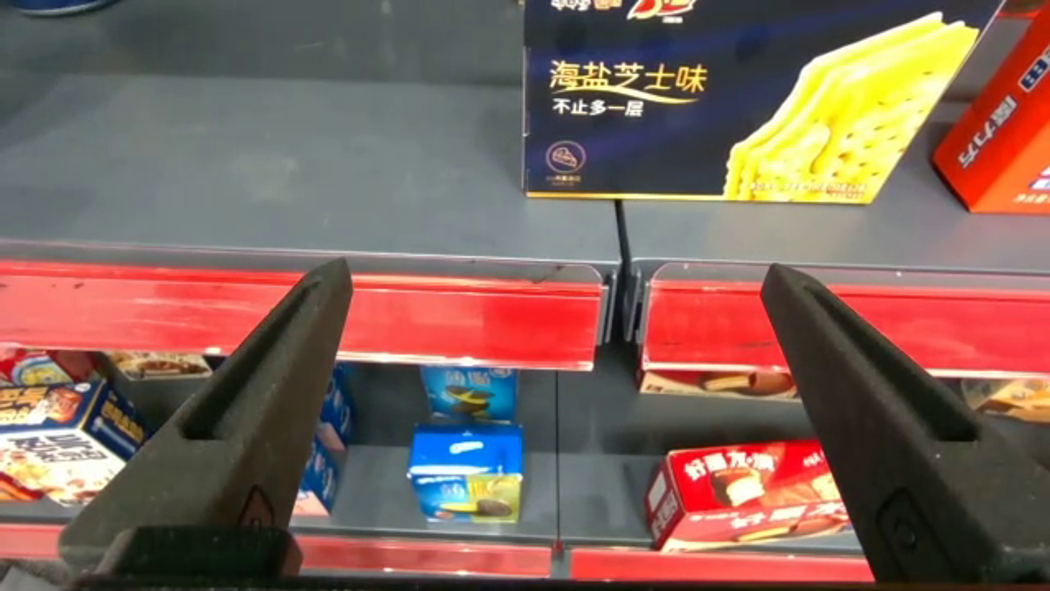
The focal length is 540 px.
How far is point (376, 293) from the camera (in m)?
0.22
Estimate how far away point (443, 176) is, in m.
0.26
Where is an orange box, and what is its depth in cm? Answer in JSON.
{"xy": [1001, 114], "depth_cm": 22.8}
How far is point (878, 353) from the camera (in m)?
0.09
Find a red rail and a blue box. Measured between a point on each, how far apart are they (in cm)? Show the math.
Red rail: at (460, 304), depth ~ 22.5 cm
Blue box: at (721, 99), depth ~ 21.0 cm
Offset across the image ~ 13.1 cm
Depth offset = 22.5 - 21.0 = 1.5 cm
Distance = sqrt(offset across the image**2 + depth offset**2) = sqrt(13.1**2 + 1.5**2) = 13.2 cm
